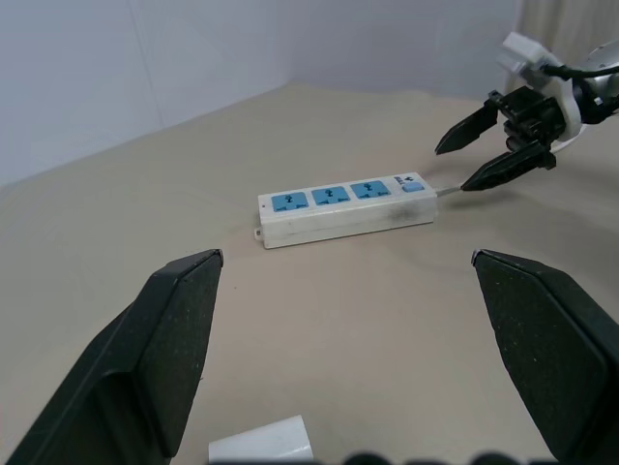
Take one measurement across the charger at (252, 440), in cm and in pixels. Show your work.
Real size ≈ 4.6 cm
Edge pixels: (218, 440), (309, 440)
Size in pixels = 309 - 218 = 91 px
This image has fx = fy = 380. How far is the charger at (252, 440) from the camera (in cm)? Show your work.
Distance = focal length × real size / size in pixels = 380 × 4.6 / 91 = 19.2 cm
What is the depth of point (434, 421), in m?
0.21
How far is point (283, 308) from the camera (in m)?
0.29
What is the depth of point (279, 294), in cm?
30.9
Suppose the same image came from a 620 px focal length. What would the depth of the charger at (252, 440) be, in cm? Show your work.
Distance = focal length × real size / size in pixels = 620 × 4.6 / 91 = 31.3 cm
